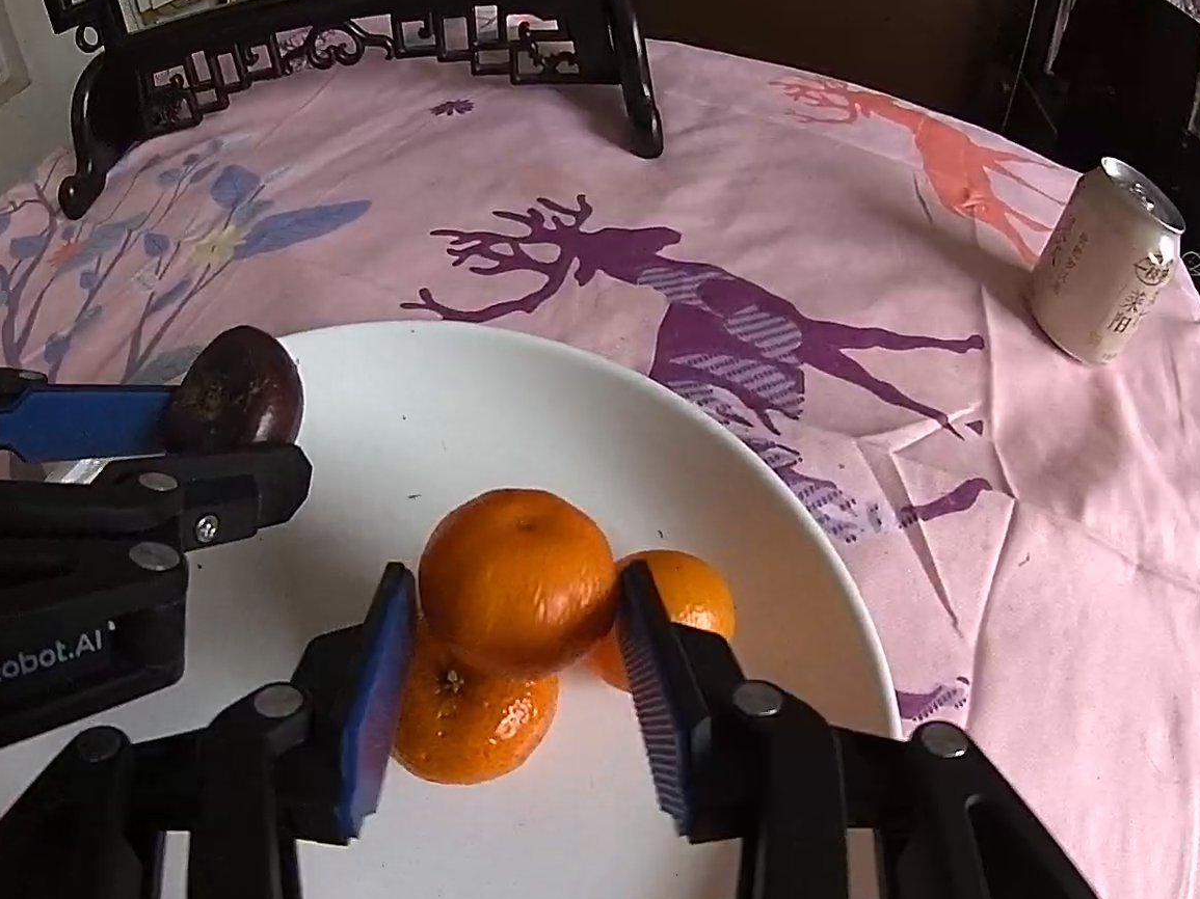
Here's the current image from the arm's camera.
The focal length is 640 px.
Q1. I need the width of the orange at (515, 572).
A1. Approx. 3.4 cm.

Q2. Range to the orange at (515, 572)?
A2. Approx. 10.2 cm.

